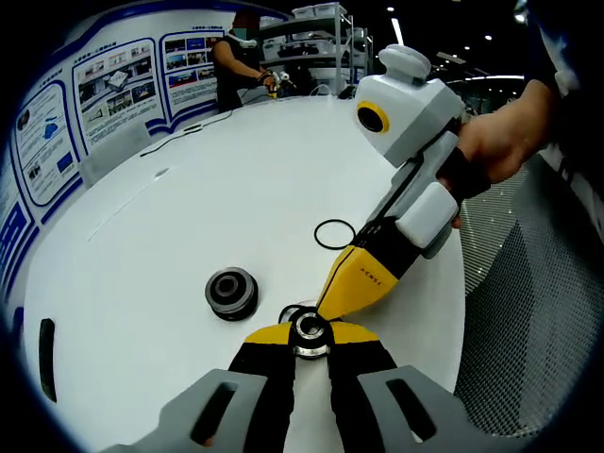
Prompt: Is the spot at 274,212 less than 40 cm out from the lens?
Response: Yes

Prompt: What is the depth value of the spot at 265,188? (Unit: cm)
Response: Its depth is about 28.4 cm.

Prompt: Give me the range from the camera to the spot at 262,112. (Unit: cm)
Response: I'd say 80.5 cm.

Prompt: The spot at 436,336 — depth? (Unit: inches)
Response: About 4.8 in from the camera.

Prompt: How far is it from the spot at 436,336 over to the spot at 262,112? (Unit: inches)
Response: I get 39.0 in.

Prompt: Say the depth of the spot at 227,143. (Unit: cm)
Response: The depth is 46.8 cm.

